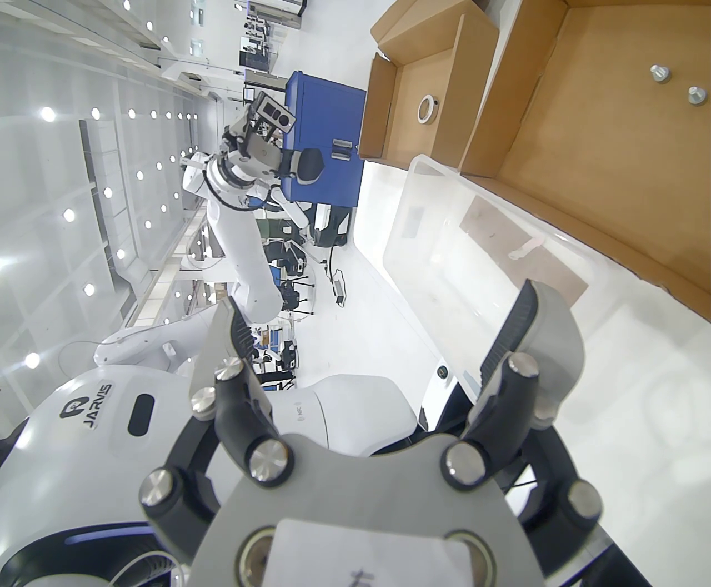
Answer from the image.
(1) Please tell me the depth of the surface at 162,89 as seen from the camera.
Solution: 17.6 feet, roughly.
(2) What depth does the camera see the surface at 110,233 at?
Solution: About 14.2 feet from the camera.
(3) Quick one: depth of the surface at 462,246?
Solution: Around 1.4 feet.
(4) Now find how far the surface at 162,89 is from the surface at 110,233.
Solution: It comes to 11.4 feet.
